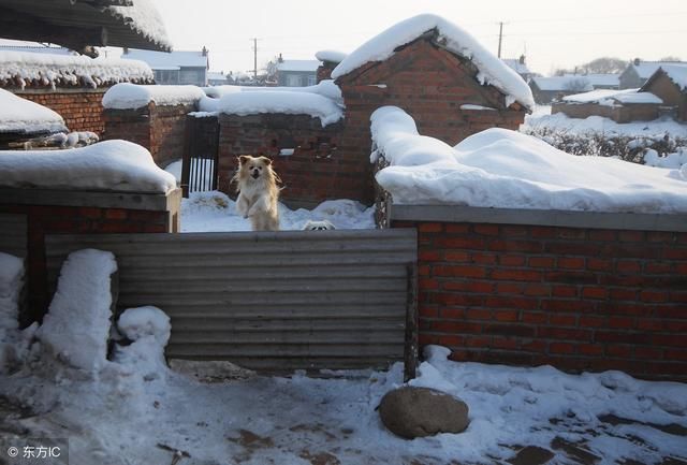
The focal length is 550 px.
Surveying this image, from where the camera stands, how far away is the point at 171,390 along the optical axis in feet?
10.6

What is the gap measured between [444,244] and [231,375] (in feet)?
5.23

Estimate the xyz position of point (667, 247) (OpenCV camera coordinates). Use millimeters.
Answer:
(1977, 92, 3375)

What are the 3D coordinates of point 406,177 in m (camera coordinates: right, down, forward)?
(0.39, -0.34, 3.40)

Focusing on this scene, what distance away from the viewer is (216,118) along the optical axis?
1134cm

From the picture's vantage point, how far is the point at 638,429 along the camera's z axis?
308 centimetres

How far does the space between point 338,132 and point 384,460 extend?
768cm

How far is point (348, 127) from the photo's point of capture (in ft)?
31.8

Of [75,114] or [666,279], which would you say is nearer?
[666,279]

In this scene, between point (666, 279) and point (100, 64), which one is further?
point (100, 64)

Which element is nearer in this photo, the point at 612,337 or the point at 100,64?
the point at 612,337

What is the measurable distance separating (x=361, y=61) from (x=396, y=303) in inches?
252

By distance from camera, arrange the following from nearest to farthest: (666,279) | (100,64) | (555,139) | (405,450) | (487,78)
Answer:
(405,450), (666,279), (487,78), (100,64), (555,139)

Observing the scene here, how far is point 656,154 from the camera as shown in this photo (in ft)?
53.5

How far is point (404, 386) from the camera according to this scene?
3121 mm

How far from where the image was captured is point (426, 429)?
2826mm

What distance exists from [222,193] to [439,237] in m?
7.41

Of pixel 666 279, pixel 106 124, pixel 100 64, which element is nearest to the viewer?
pixel 666 279

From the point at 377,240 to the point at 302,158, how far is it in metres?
6.77

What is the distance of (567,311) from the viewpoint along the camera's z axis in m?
3.50

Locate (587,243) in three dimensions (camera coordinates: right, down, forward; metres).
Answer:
(1.51, 0.07, 3.41)

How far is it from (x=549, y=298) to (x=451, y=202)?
0.87 metres

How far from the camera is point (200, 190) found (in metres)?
11.0
